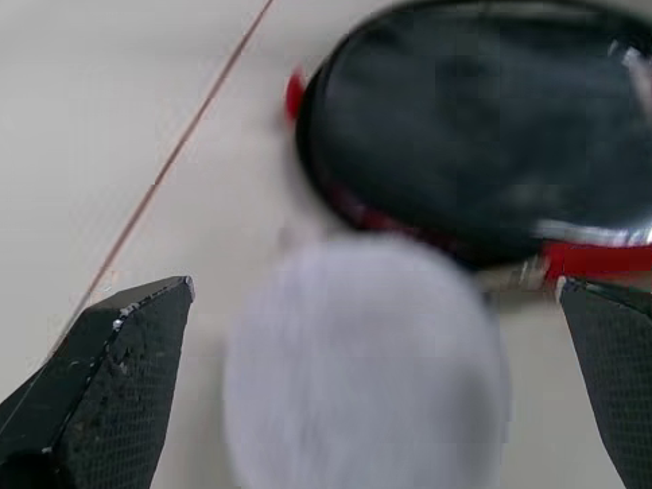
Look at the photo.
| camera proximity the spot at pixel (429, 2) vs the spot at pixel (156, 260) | spot at pixel (156, 260) |
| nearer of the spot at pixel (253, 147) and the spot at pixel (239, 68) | spot at pixel (253, 147) |
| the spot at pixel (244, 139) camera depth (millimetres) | 254 |
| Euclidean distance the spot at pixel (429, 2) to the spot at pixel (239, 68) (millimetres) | 111 |
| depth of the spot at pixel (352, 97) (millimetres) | 256 |
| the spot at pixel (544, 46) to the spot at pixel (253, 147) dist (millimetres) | 159 |
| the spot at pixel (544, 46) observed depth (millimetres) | 273 |
